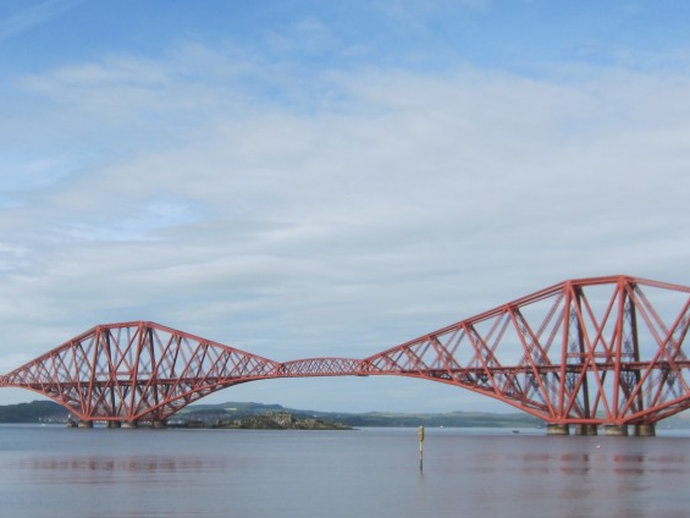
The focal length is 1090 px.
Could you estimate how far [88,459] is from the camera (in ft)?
222

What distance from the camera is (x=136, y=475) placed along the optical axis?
51.7 m

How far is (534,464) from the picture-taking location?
217ft

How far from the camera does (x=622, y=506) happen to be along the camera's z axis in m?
36.1

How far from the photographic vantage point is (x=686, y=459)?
243 ft

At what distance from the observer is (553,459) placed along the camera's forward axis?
237 ft

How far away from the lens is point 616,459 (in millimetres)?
71460

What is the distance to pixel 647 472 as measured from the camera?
57.5 metres
